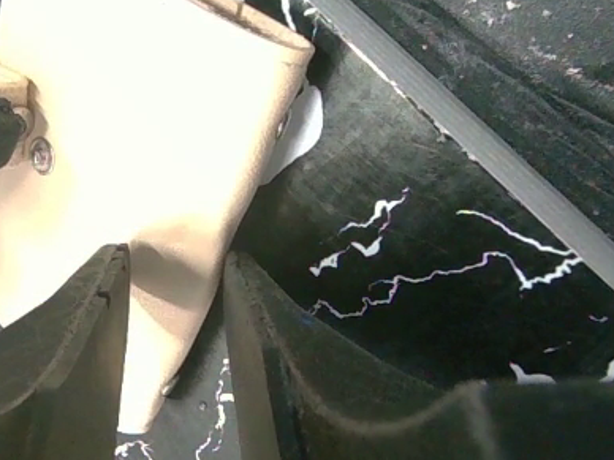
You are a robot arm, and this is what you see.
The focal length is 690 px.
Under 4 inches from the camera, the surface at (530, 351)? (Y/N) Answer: N
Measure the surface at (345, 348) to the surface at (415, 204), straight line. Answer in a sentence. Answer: Measured point to point, the surface at (345, 348) and the surface at (415, 204) are 1.7 inches apart.
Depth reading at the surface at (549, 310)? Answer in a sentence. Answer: The range from the camera to the surface at (549, 310) is 4.8 inches.
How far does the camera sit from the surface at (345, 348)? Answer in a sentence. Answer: The distance between the camera and the surface at (345, 348) comes out to 3.7 inches.
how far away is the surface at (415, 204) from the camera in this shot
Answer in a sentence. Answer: The distance from the camera to the surface at (415, 204) is 5.1 inches.
